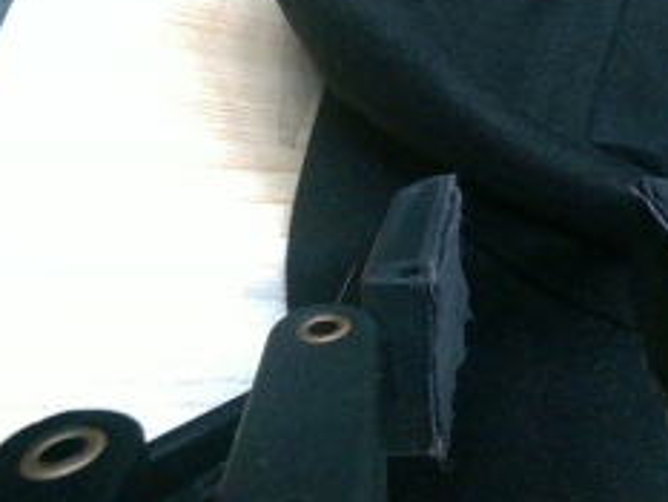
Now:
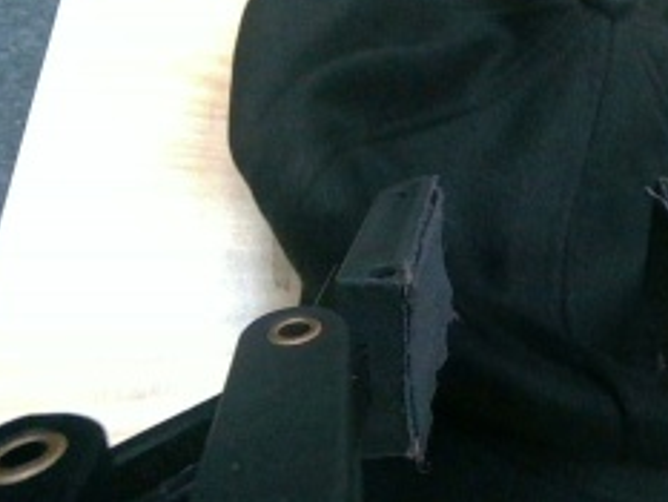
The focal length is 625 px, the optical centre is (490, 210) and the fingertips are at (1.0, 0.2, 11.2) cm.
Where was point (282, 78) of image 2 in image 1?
out of view
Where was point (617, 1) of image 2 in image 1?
out of view
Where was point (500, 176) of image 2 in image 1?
[527, 34]
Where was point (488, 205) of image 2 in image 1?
[513, 60]
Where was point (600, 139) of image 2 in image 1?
[631, 8]
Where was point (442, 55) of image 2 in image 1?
out of view
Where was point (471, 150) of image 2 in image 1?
[497, 12]
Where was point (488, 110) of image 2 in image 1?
out of view
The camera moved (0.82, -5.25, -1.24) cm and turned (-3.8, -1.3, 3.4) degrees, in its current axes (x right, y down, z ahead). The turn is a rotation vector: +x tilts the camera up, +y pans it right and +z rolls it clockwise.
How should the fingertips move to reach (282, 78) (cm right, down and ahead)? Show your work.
Match in image 1: out of view, so can't triangulate
Estimated depth ≈ 16.1 cm
Right of the camera = (x - centre x) × depth / focal length = (282 - 490) × 16.1 / 625 = -5.4 cm
Down from the camera = (y - centre y) × depth / focal length = (78 - 210) × 16.1 / 625 = -3.4 cm
From the fingertips = (right, down, depth) - fingertips = (-5.4, -3.4, 16.1) - (1.0, 0.2, 11.2) = (-6.4, -3.6, 4.9) cm
Between the fingers? no
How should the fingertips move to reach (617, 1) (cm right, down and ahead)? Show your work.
Match in image 1: out of view, so can't triangulate
Estimated depth ≈ 19.5 cm
Right of the camera = (x - centre x) × depth / focal length = (617 - 490) × 19.5 / 625 = 4.0 cm
Down from the camera = (y - centre y) × depth / focal length = (1 - 210) × 19.5 / 625 = -6.5 cm
From the fingertips = (right, down, depth) - fingertips = (4.0, -6.5, 19.5) - (1.0, 0.2, 11.2) = (3.0, -6.7, 8.3) cm
Between the fingers? no
